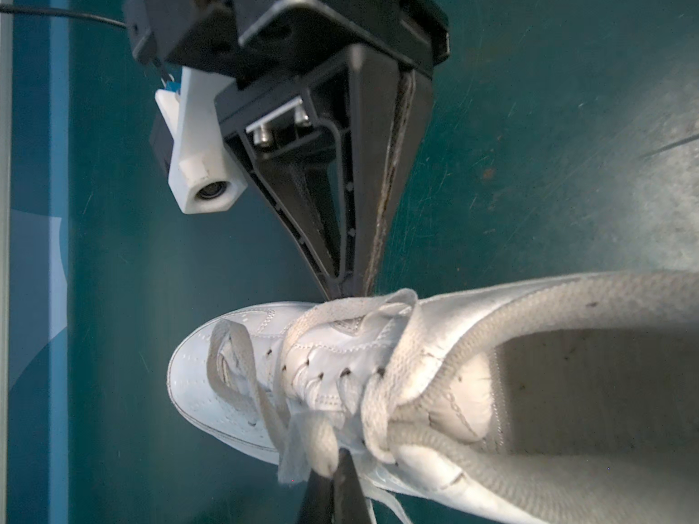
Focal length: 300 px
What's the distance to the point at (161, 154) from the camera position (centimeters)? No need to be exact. 15 cm
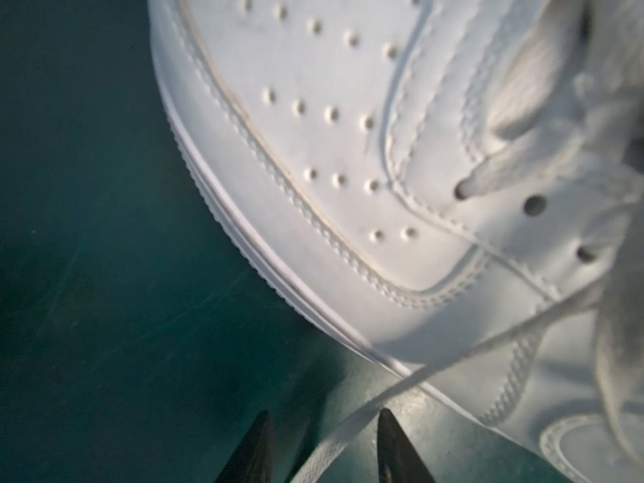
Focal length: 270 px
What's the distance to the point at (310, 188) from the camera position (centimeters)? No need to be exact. 6 cm
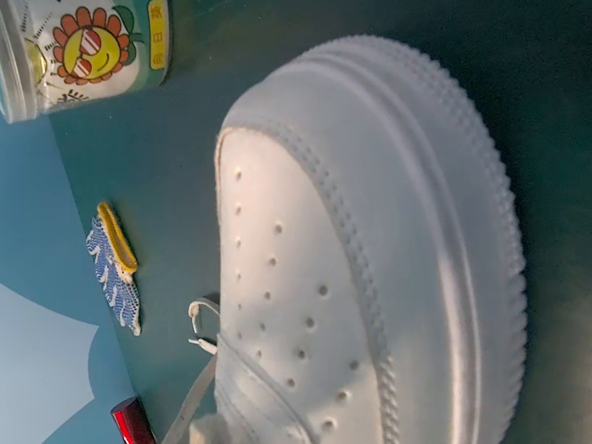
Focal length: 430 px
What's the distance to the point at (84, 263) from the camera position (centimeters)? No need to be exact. 66 cm
